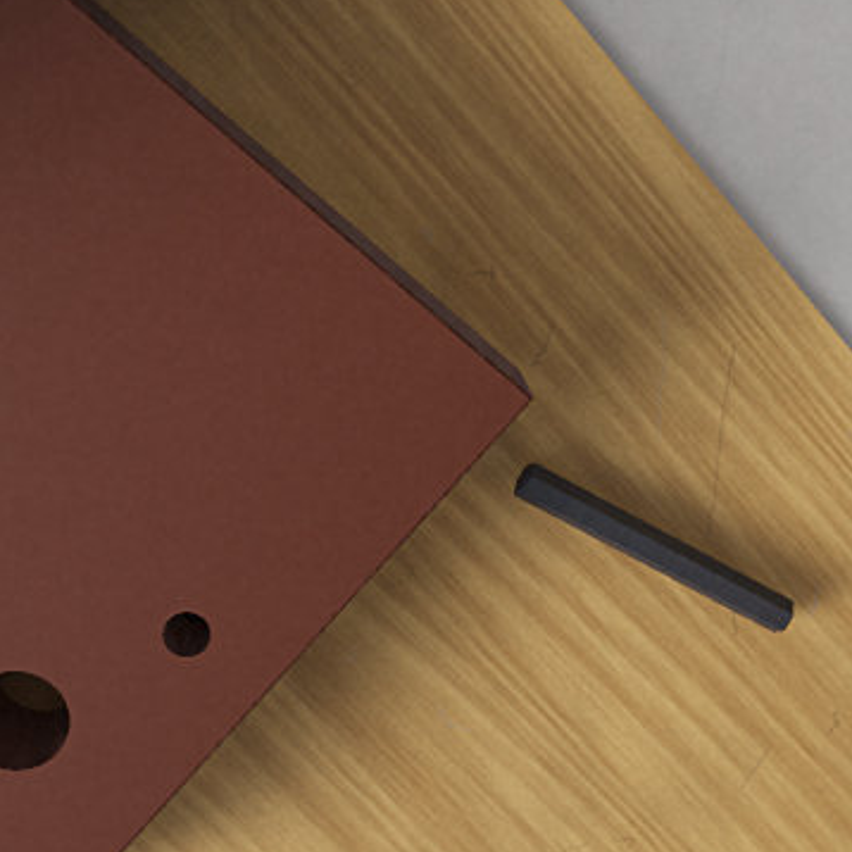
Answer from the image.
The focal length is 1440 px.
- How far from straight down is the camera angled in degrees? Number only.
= 15
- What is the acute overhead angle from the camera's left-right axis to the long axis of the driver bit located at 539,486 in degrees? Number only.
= 29
